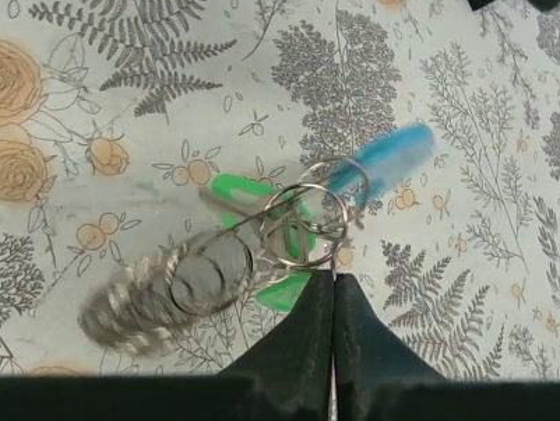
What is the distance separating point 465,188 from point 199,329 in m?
0.197

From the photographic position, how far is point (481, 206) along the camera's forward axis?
1.176 ft

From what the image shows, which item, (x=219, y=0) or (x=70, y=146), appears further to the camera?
(x=219, y=0)

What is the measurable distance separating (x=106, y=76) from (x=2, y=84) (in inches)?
1.74

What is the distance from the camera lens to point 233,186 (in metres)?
0.290

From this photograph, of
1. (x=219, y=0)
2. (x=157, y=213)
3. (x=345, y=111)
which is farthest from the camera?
(x=345, y=111)

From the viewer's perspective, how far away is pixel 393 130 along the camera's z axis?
336 mm

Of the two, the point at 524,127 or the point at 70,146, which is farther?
the point at 524,127

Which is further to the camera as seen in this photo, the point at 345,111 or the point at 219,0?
the point at 345,111

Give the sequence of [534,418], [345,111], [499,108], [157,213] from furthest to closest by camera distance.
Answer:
1. [499,108]
2. [345,111]
3. [157,213]
4. [534,418]

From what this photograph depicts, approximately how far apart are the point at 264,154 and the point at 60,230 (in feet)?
0.352

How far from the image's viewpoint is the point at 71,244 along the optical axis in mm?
254

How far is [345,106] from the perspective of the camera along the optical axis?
0.325 m

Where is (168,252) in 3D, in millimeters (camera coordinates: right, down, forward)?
(-53, 20, 270)

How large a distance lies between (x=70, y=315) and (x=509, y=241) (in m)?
0.277

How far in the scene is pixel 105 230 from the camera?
0.261 metres

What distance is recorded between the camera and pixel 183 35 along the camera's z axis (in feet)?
0.950

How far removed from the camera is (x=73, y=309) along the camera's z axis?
25.0cm

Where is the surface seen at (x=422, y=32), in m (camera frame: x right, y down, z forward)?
(0.095, -0.119, 0.359)

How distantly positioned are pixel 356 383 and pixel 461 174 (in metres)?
0.306

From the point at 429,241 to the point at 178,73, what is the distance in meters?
0.178

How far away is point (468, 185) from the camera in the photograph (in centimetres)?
35.6

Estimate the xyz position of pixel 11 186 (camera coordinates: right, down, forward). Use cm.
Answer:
(-11.5, -1.0, 24.8)
